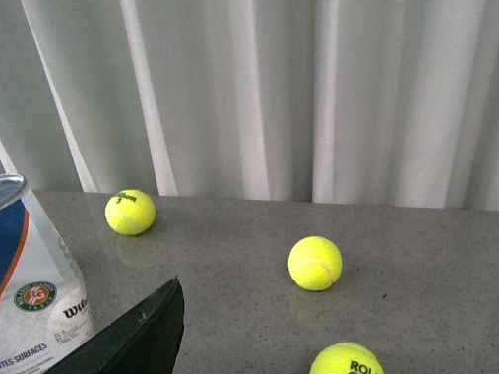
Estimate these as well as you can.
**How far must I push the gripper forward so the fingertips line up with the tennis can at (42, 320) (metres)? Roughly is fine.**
0.12 m

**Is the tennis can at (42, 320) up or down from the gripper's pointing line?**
down

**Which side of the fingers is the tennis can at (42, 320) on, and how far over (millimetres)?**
199 mm left

